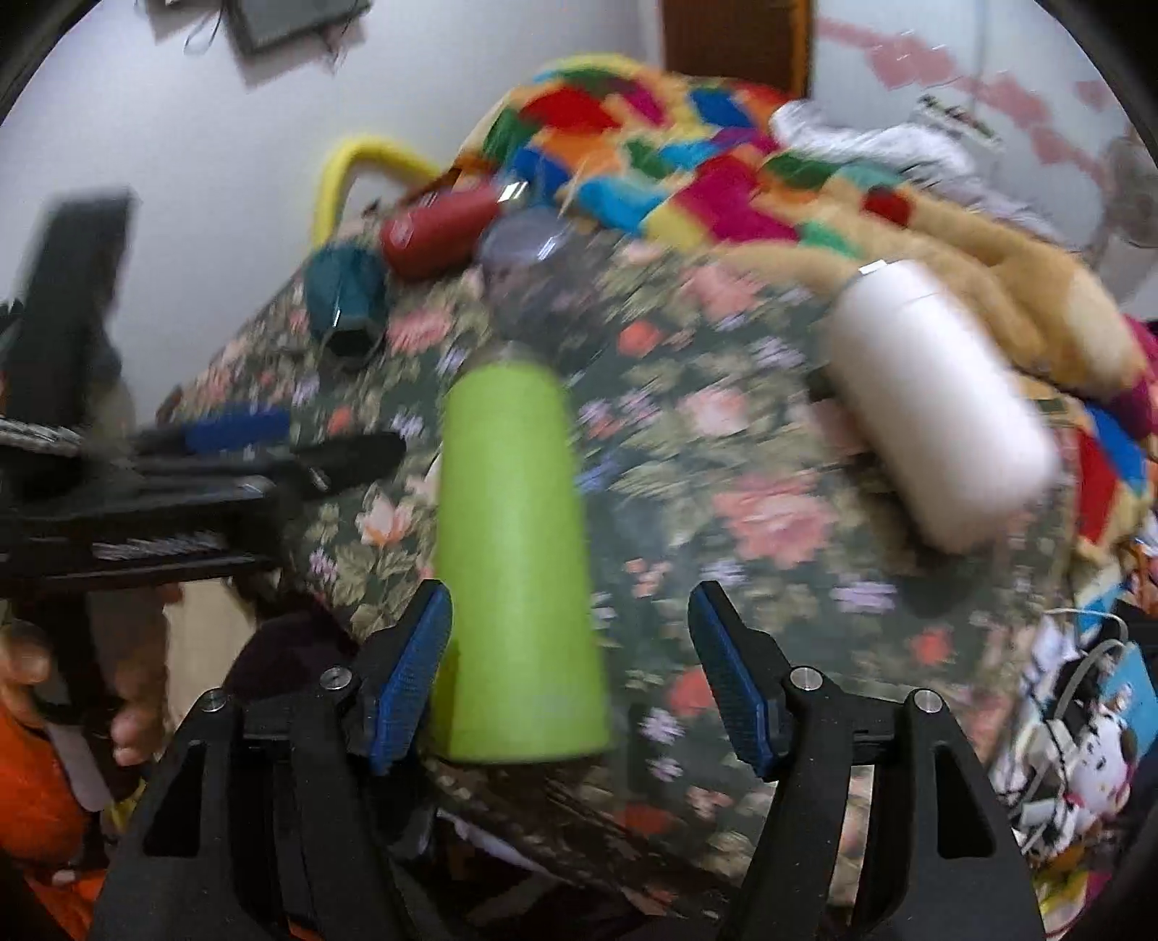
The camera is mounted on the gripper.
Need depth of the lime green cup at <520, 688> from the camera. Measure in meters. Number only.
0.131

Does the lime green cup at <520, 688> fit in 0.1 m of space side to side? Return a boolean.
true

